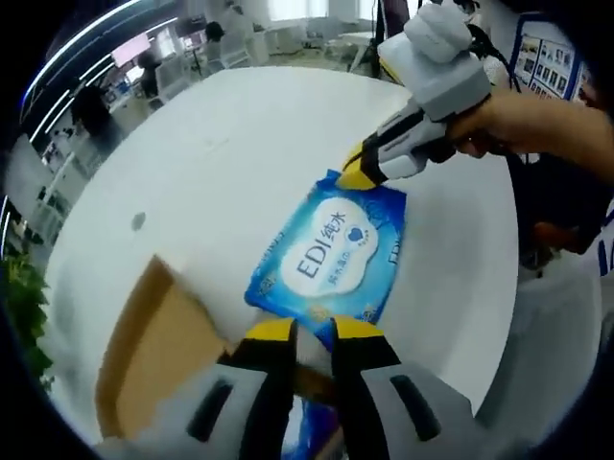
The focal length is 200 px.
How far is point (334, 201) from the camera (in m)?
0.219
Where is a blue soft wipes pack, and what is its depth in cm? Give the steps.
Pixel: (329, 265)
Endpoints: (286, 225), (391, 285)
Size in pixels = sqrt((391 - 286)^2 + (285 - 225)^2) = 121 px
Actual size ≈ 11.8 cm
Distance from the camera = focal length * actual size / size in pixels = 200 * 11.8 / 121 = 19.5 cm
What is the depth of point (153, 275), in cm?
17.7
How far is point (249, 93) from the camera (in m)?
0.462
